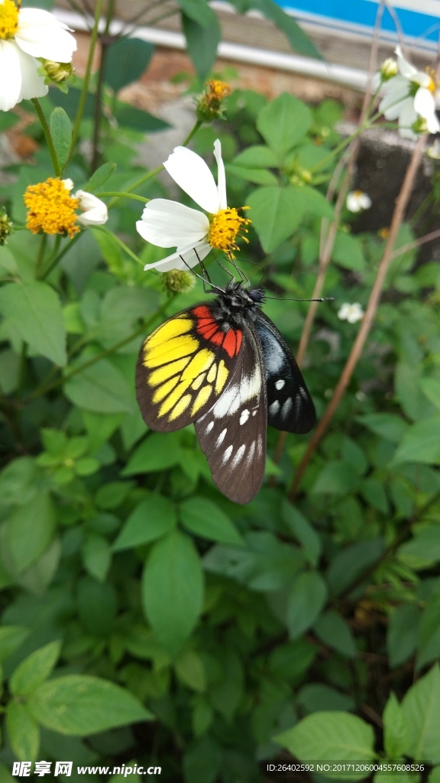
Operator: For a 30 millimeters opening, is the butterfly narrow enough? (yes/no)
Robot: no
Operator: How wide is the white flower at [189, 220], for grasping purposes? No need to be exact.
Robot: 28 millimeters
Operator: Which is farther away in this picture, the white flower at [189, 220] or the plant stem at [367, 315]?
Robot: the plant stem
